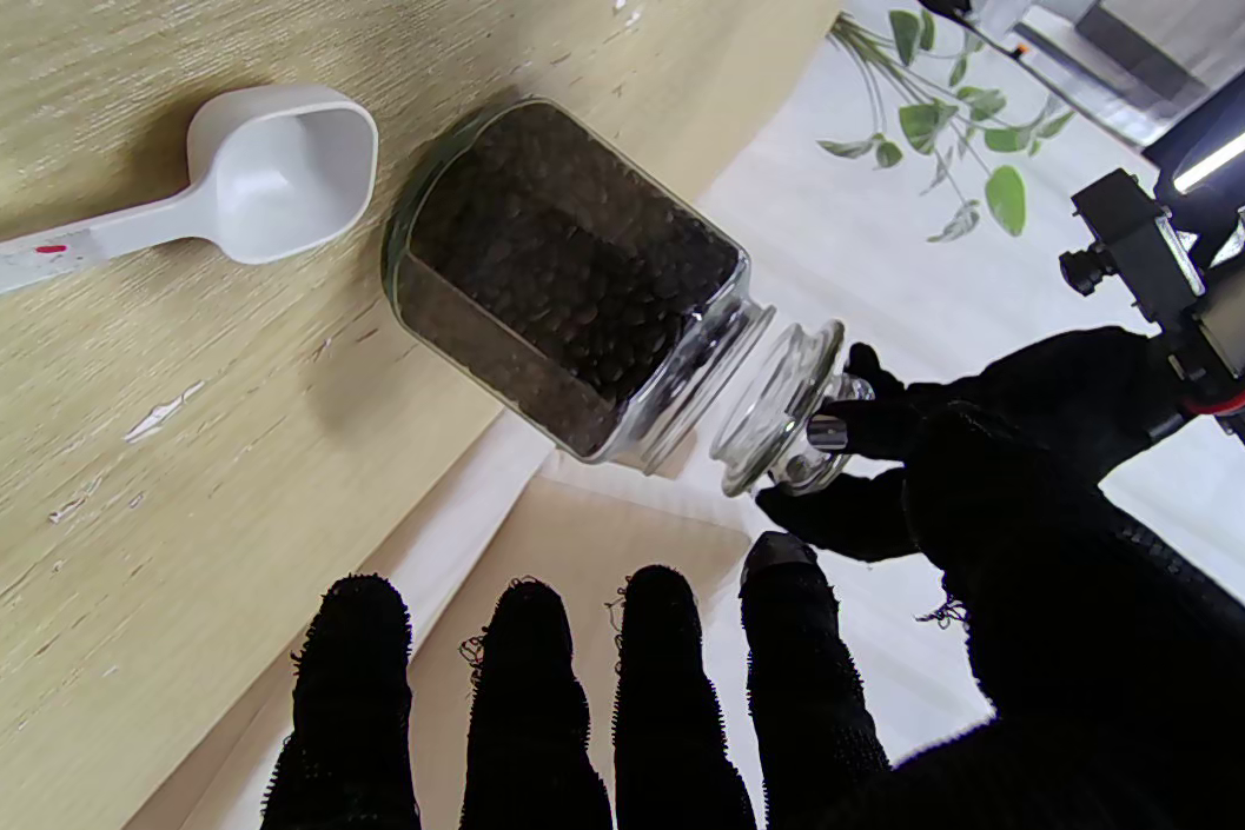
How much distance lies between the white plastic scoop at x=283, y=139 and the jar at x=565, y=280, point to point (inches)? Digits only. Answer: 4.0
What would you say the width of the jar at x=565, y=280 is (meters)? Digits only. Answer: 0.142
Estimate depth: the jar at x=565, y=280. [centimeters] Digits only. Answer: 23.9
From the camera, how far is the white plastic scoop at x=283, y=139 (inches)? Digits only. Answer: 6.1
